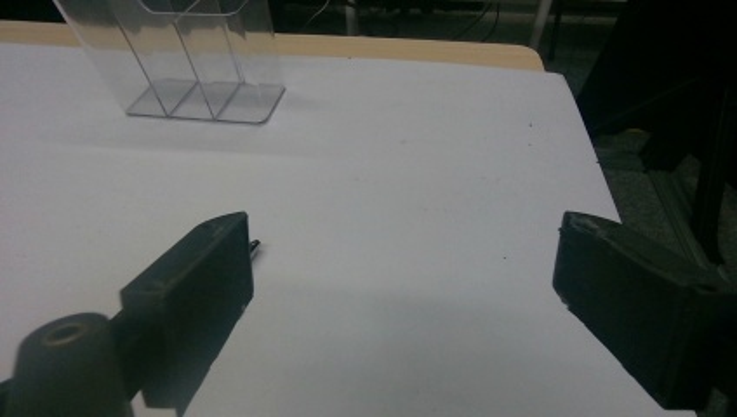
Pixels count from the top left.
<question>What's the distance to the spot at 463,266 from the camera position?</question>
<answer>About 8.2 in</answer>
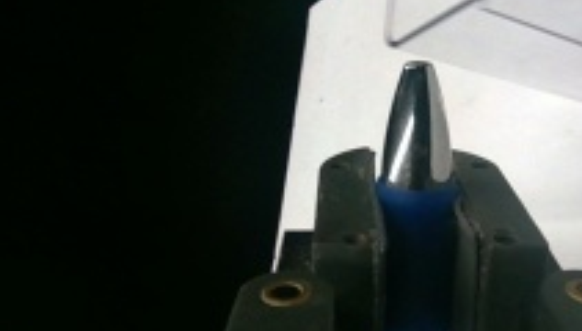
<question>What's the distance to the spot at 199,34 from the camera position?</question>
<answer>About 45.5 in</answer>
